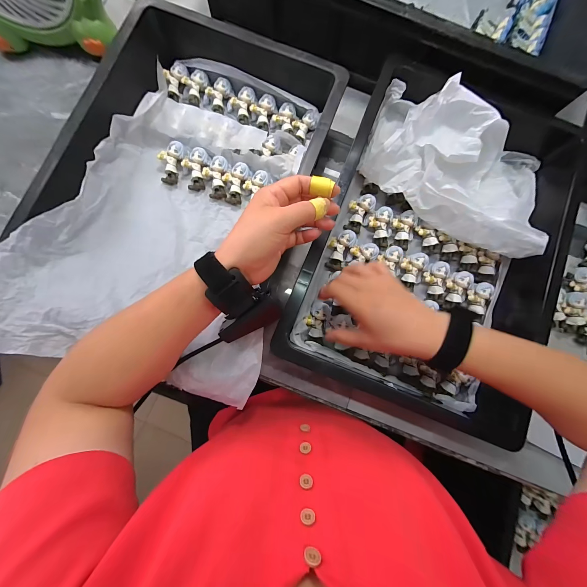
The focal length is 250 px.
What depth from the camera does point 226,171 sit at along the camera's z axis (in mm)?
380

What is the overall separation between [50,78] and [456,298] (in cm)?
75.0

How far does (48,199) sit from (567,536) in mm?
595

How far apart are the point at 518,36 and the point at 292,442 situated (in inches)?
29.01

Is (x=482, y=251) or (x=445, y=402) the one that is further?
(x=482, y=251)

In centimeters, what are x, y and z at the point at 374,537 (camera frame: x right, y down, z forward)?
(5.9, 17.7, 18.2)

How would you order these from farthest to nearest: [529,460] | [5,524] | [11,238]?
[529,460] → [11,238] → [5,524]

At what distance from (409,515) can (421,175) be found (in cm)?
39.0

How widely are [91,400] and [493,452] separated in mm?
512

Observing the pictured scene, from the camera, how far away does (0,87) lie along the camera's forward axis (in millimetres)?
404

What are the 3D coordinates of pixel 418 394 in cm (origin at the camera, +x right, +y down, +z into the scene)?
(17.7, 14.2, 35.4)

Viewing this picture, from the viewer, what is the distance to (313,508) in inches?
7.81

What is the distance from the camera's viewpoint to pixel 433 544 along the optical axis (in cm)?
17.3

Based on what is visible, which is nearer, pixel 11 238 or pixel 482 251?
pixel 11 238

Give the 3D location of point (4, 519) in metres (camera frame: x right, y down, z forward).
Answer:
(-0.195, 0.153, 0.169)

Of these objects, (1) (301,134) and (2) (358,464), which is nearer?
(2) (358,464)

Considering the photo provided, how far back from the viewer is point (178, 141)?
0.381 metres

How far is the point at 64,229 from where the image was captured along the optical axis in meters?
0.317

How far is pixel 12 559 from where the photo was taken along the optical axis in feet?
0.505

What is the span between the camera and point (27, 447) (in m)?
0.206

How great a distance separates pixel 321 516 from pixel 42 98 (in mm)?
700

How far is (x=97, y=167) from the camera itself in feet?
1.091

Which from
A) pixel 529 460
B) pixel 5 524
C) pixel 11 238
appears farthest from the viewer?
pixel 529 460
